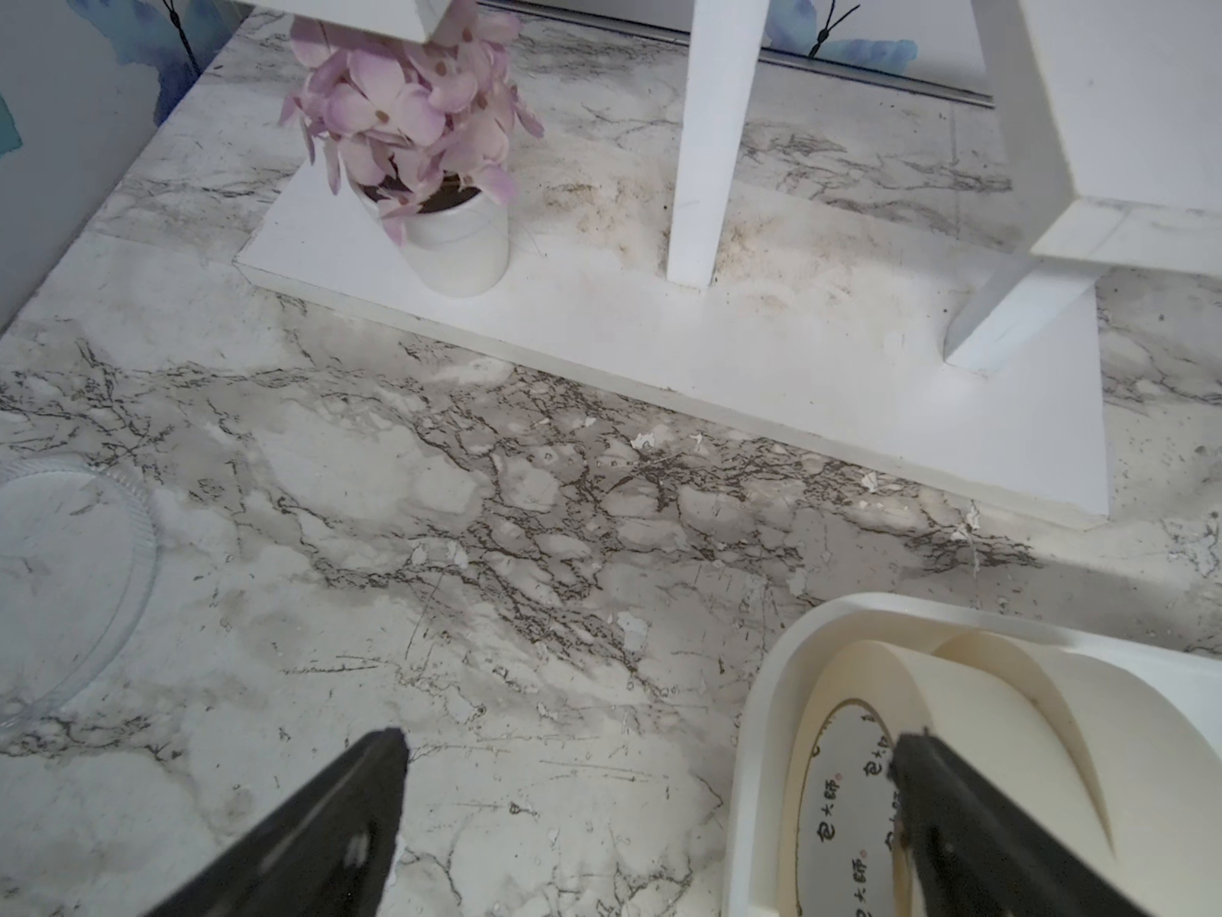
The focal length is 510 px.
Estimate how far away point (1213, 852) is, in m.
0.111
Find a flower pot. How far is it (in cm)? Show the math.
Location: (454, 250)
Opposite edges: (410, 266), (507, 234)
Apparent size = sqrt((507 - 410)^2 + (266 - 234)^2) = 102 px
Actual size ≈ 4.9 cm
Depth = focal length * actual size / apparent size = 510 * 4.9 / 102 = 24.5 cm
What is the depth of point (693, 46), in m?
0.183
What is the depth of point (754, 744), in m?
0.163
